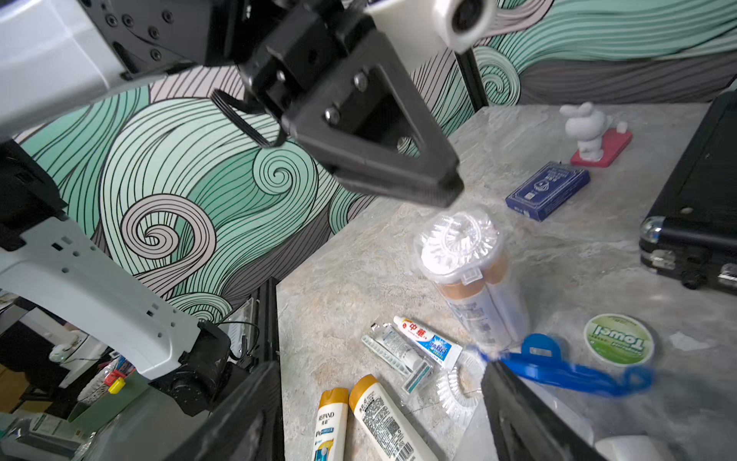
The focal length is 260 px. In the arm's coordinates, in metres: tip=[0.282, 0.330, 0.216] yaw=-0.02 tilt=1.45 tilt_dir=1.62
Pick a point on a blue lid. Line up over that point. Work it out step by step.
Blue lid: at (558, 367)
Going straight down, the gripper lands: below the picture
Gap right in the picture ≈ 0.078 m
Gap up in the picture ≈ 0.074 m
Picture right, in the arm's axes = (cos(yaw), sin(yaw)) = (cos(-0.02), sin(-0.02)) = (1.000, -0.020)
Picture up, in the arm's axes = (-sin(yaw), cos(yaw)) = (0.020, 1.000)
Move = gap right · picture right + gap up · picture up = 0.078 · (1.000, -0.020) + 0.074 · (0.020, 1.000) = (0.079, 0.072) m
Goal = tip + move = (0.282, 0.330) + (0.079, 0.072) = (0.361, 0.402) m
Distance to move = √(0.079² + 0.072²) = 0.107 m
Already lined up (within 0.02 m)? 0.107 ≥ 0.02, so no
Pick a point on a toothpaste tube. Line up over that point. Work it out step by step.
Toothpaste tube: at (426, 339)
Going straight down, the gripper lands: below the picture
Gap right in the picture ≈ -0.040 m
Gap up in the picture ≈ 0.141 m
Picture right, in the arm's axes = (cos(yaw), sin(yaw)) = (cos(-0.02), sin(-0.02)) = (1.000, -0.020)
Picture up, in the arm's axes = (-sin(yaw), cos(yaw)) = (0.020, 1.000)
Move = gap right · picture right + gap up · picture up = -0.040 · (1.000, -0.020) + 0.141 · (0.020, 1.000) = (-0.037, 0.142) m
Goal = tip + move = (0.282, 0.330) + (-0.037, 0.142) = (0.245, 0.472) m
Distance to move = √((-0.037)² + 0.142²) = 0.147 m
Already lined up (within 0.02 m)? 0.147 ≥ 0.02, so no
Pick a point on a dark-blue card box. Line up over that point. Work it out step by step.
Dark-blue card box: at (548, 195)
Going straight down, the gripper lands: below the picture
Gap right in the picture ≈ 0.174 m
Gap up in the picture ≈ 0.281 m
Picture right, in the arm's axes = (cos(yaw), sin(yaw)) = (cos(-0.02), sin(-0.02)) = (1.000, -0.020)
Picture up, in the arm's axes = (-sin(yaw), cos(yaw)) = (0.020, 1.000)
Move = gap right · picture right + gap up · picture up = 0.174 · (1.000, -0.020) + 0.281 · (0.020, 1.000) = (0.180, 0.278) m
Goal = tip + move = (0.282, 0.330) + (0.180, 0.278) = (0.462, 0.608) m
Distance to move = √(0.180² + 0.278²) = 0.331 m
Already lined up (within 0.02 m)? 0.331 ≥ 0.02, so no
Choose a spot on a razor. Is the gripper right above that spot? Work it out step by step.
Razor: at (399, 355)
Going straight down, the gripper lands: below the picture
Gap right in the picture ≈ -0.081 m
Gap up in the picture ≈ 0.135 m
Picture right, in the arm's axes = (cos(yaw), sin(yaw)) = (cos(-0.02), sin(-0.02)) = (1.000, -0.020)
Picture up, in the arm's axes = (-sin(yaw), cos(yaw)) = (0.020, 1.000)
Move = gap right · picture right + gap up · picture up = -0.081 · (1.000, -0.020) + 0.135 · (0.020, 1.000) = (-0.078, 0.137) m
Goal = tip + move = (0.282, 0.330) + (-0.078, 0.137) = (0.204, 0.467) m
Distance to move = √((-0.078)² + 0.137²) = 0.158 m
Lined up (within 0.02 m)? 0.158 ≥ 0.02, so no
